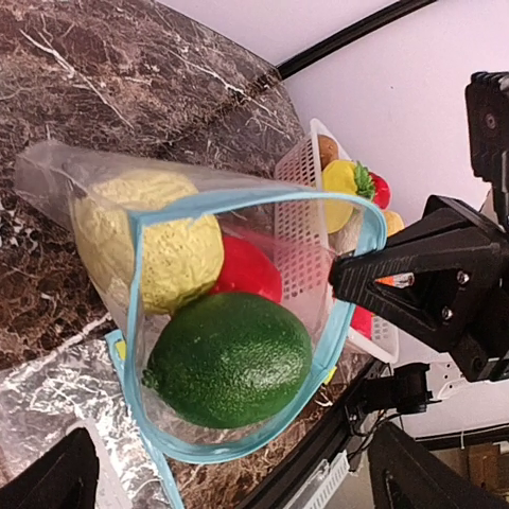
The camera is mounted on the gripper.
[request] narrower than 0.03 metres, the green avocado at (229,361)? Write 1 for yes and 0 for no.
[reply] 0
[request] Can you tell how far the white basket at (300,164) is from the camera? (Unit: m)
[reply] 0.520 metres.
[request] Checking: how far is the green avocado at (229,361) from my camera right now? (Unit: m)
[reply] 0.138 metres.
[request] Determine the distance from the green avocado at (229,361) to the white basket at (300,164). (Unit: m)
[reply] 0.435 metres.
